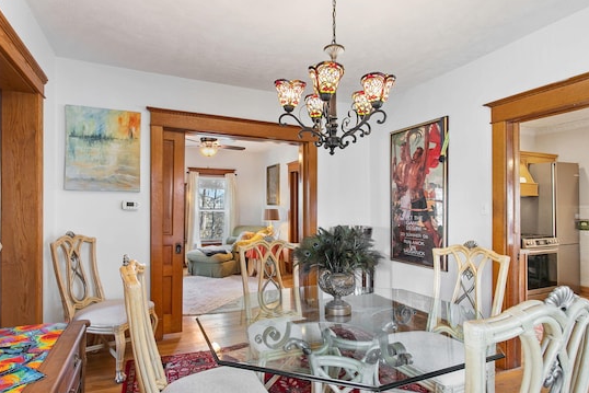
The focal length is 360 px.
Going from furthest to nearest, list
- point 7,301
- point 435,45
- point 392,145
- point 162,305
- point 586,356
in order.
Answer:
point 392,145
point 162,305
point 435,45
point 7,301
point 586,356

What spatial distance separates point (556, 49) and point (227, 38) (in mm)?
2411

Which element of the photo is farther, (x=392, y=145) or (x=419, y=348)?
(x=392, y=145)

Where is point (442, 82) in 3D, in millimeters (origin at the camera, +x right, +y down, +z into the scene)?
(1464, -1121, 3573)

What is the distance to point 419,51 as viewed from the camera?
120 inches

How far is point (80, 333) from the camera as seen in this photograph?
4.56 feet

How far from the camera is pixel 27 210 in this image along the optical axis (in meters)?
2.52

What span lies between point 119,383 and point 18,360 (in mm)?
1776

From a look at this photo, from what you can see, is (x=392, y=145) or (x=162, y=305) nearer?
(x=162, y=305)

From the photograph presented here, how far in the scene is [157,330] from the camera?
11.3 ft

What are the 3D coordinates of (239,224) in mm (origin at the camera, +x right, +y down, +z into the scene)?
(-1343, 698, 8675)

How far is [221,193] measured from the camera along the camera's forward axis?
8.70 m

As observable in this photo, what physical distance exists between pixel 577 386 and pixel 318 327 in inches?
47.6

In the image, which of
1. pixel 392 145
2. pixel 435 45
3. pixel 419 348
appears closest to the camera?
pixel 419 348

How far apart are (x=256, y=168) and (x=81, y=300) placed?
240 inches

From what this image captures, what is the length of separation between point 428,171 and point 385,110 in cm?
110

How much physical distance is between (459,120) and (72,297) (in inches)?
147

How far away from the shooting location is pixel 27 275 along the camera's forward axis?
251cm

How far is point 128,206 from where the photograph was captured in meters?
3.39

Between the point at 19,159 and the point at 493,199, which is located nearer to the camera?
the point at 19,159

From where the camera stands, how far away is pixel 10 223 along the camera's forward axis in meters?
2.48

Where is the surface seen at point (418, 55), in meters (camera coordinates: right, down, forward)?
(1.07, -1.21, 3.11)

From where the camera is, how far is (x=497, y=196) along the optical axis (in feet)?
9.80
